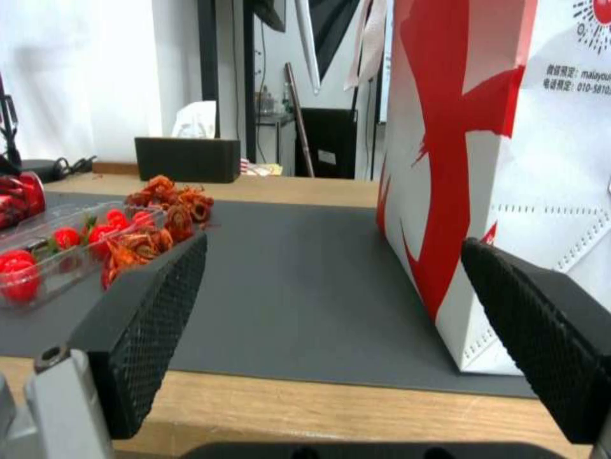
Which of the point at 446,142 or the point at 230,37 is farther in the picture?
the point at 230,37

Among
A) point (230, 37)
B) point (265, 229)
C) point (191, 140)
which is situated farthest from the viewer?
point (230, 37)

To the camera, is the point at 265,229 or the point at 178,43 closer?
the point at 265,229

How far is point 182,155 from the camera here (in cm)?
73.6

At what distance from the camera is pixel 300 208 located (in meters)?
0.580

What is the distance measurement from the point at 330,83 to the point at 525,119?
8.688ft

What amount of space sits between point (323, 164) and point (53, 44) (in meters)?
2.144

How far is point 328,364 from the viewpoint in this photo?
9.45 inches

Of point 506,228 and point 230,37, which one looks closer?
point 506,228

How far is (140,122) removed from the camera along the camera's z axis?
80.6cm

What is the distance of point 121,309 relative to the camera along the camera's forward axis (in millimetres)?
81

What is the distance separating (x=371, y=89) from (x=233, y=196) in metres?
2.226

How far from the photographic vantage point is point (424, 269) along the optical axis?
292 mm

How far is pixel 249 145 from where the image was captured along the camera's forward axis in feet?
4.768

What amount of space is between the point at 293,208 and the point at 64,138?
2.384 ft

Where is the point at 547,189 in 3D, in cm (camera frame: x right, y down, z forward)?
(15.7, -1.9, 19.9)

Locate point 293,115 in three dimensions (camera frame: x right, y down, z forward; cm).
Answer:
(-10.7, -68.8, 248.0)

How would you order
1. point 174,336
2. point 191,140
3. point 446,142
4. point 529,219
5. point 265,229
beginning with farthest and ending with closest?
point 191,140 → point 265,229 → point 446,142 → point 529,219 → point 174,336

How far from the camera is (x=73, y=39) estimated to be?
0.794m

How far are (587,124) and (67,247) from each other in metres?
0.490

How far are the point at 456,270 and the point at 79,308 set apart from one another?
0.340m

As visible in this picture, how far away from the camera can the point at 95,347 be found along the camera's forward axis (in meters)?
0.071

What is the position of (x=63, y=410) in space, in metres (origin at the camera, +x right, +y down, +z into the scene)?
(-0.049, 0.027, 0.062)
